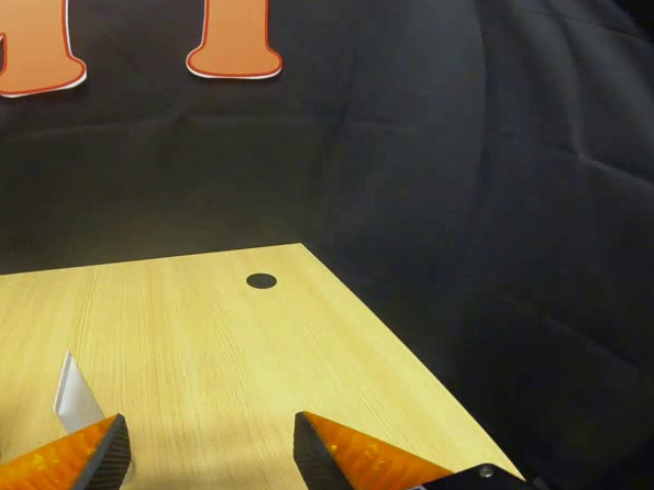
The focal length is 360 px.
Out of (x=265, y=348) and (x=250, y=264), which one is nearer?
(x=265, y=348)

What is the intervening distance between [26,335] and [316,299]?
46.1 centimetres

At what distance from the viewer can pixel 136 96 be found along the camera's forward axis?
438 mm

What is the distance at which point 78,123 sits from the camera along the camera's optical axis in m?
0.409

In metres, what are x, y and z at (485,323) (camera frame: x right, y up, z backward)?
(0.391, -0.191, -0.758)

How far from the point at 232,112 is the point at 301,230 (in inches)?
12.57

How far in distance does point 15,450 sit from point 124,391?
0.507 ft

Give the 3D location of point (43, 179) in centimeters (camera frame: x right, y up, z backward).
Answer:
(-44.3, 13.5, -42.2)

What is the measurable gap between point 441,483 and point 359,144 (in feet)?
2.257

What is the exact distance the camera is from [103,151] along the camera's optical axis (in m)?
0.457

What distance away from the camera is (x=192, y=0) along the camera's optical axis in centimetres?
39.5

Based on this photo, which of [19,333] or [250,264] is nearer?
[19,333]

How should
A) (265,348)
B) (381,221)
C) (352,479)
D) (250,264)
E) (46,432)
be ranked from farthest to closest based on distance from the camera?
(381,221)
(250,264)
(265,348)
(46,432)
(352,479)

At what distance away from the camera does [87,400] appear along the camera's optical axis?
0.182 meters

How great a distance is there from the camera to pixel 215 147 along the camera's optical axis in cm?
55.8

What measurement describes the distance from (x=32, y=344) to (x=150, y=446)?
25.8 centimetres

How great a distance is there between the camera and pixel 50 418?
24.4 centimetres

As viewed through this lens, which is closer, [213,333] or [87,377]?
[87,377]

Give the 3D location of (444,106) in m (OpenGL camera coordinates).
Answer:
(0.275, 0.323, -0.669)

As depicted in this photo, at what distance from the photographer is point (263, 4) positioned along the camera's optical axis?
0.454 m

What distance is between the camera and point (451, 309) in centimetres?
83.9

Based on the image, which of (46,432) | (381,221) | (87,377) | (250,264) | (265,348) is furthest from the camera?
(381,221)

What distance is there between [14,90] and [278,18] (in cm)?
44.6
